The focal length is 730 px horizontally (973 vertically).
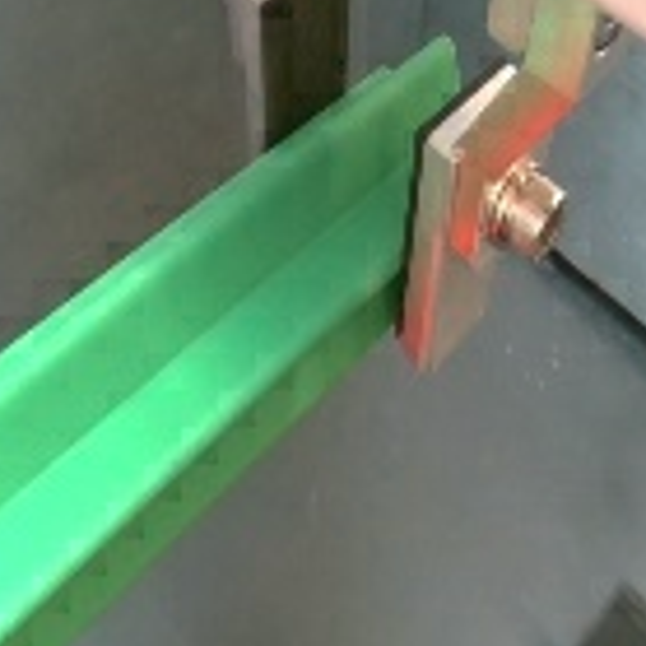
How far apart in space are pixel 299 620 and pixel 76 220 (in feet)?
0.537

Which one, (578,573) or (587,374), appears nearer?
(578,573)

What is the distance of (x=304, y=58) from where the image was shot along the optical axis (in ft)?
0.496

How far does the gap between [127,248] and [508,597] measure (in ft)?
0.683

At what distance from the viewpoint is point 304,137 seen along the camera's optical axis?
14.0 centimetres

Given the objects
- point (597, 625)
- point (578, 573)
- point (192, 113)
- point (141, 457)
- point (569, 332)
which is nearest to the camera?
point (141, 457)

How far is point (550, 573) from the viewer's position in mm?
319

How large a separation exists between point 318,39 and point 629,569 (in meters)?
0.254

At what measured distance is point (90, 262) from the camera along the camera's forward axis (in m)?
0.328

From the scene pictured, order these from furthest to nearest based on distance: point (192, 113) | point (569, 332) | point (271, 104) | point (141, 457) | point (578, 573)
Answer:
1. point (569, 332)
2. point (192, 113)
3. point (578, 573)
4. point (271, 104)
5. point (141, 457)

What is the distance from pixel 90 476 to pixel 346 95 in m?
0.084

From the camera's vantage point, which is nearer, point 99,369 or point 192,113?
point 99,369

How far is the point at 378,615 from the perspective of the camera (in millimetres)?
304

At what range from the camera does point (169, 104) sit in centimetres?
34.8

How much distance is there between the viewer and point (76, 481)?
11.2cm

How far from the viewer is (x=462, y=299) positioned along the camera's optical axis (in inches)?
5.48

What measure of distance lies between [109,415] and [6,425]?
16 mm

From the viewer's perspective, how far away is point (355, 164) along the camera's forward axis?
0.477 ft

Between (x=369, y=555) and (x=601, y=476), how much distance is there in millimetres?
118

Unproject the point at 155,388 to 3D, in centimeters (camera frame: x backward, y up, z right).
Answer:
(-12.2, -0.8, -2.8)

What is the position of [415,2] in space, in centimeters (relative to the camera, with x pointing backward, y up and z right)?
(-43.4, 13.9, 5.4)

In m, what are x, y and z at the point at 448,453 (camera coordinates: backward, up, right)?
(-0.345, -0.047, 0.060)

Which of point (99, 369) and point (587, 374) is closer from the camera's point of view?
point (99, 369)
